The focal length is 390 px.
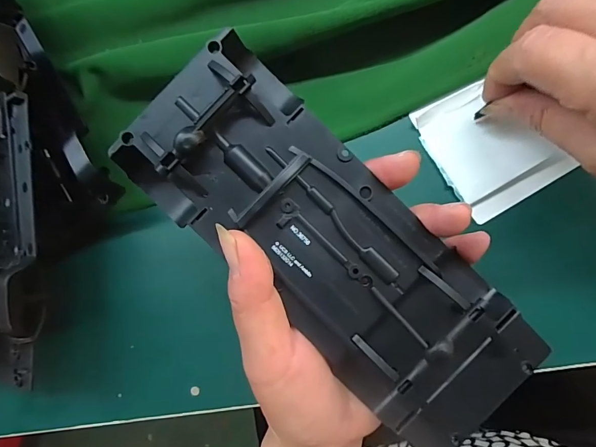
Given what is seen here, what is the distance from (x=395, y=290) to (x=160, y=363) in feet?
0.554

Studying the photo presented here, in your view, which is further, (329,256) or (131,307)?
(131,307)

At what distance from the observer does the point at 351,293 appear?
163mm

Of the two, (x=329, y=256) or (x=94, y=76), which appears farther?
(x=94, y=76)

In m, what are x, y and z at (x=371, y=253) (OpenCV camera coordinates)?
(0.030, 0.013, 0.163)

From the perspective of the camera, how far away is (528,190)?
0.712 feet

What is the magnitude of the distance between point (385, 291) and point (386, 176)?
4.7 centimetres

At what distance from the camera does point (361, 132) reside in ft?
0.759

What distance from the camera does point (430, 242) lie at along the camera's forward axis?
0.545 feet

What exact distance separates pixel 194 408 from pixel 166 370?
3.1cm

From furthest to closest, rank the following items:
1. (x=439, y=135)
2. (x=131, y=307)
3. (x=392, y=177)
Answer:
(x=131, y=307) > (x=439, y=135) > (x=392, y=177)

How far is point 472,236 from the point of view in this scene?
0.581 ft

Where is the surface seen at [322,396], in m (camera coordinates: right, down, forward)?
(0.010, 0.071, 0.157)

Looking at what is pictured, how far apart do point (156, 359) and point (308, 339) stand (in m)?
0.137

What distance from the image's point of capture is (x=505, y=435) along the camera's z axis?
32.3 centimetres

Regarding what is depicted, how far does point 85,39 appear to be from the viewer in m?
0.244

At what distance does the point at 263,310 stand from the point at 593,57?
0.489 feet

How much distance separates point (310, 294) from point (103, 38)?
0.212m

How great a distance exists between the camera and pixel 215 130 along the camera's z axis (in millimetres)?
160

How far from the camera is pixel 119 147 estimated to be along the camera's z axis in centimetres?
15.6

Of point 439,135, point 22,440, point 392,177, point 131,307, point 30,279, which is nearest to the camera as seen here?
point 392,177

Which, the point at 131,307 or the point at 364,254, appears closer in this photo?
the point at 364,254

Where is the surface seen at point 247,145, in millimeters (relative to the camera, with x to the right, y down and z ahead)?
(-21, -32, 161)
